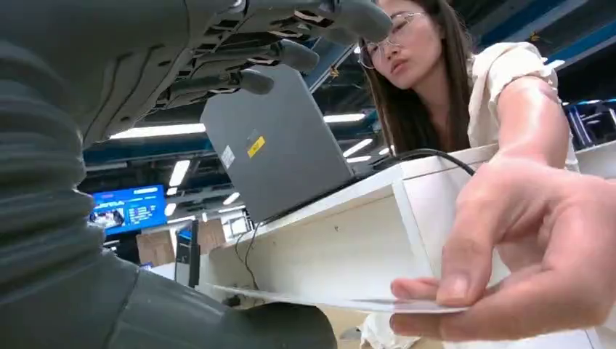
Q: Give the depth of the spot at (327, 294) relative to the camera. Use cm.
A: 74.1 cm.
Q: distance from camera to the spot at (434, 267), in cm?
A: 26.2 cm.
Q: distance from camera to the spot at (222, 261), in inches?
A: 45.2 in.
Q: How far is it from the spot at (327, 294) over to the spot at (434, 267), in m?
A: 0.522 m.
